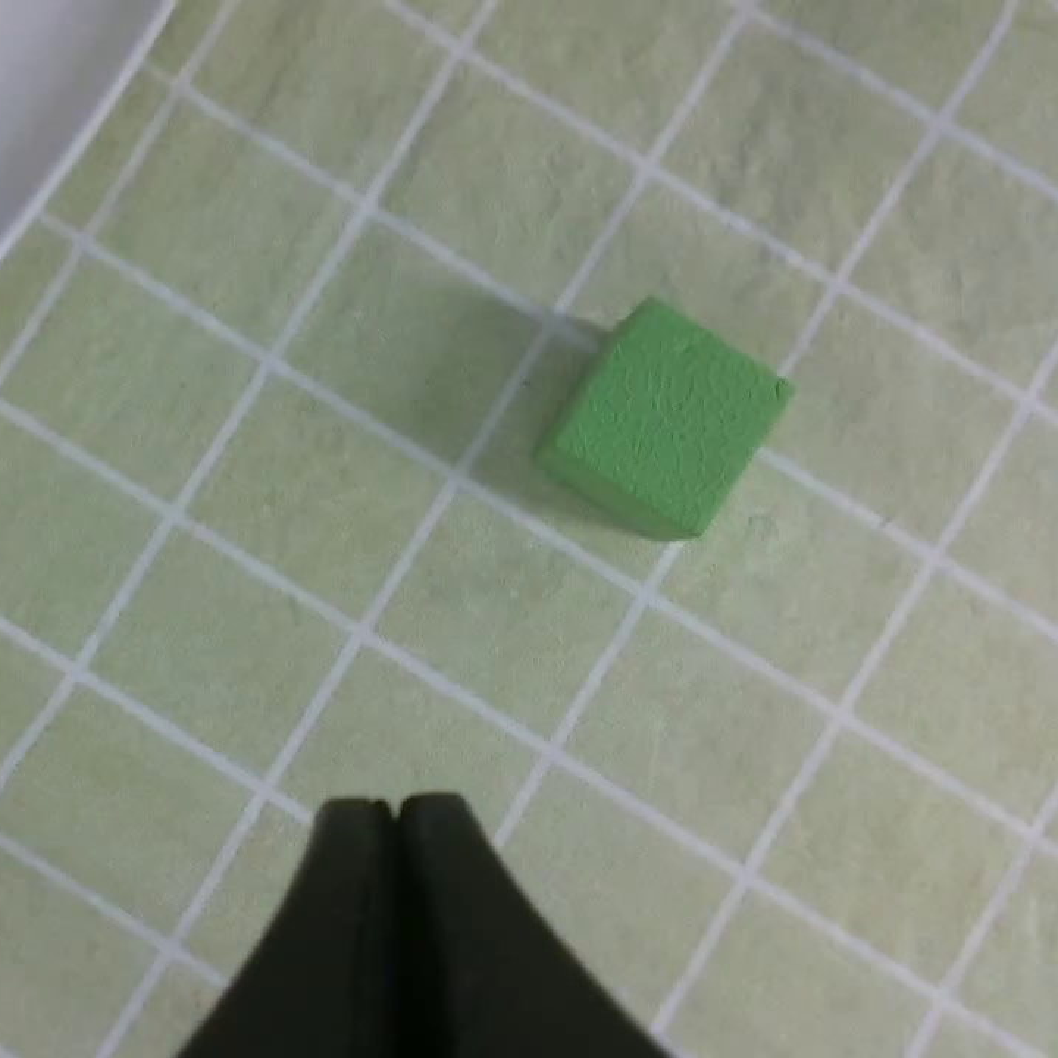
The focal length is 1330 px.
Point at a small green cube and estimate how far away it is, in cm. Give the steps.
Location: (650, 445)
Opposite edges: (588, 377), (739, 475)
Apparent size = √((739 − 588)² + (475 − 377)²) = 180 px
True size ≈ 3.5 cm
Depth = focal length × true size / apparent size = 1330 × 3.5 / 180 = 25.9 cm
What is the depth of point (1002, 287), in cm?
29.6
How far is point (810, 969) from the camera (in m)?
0.286
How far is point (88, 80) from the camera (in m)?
0.287
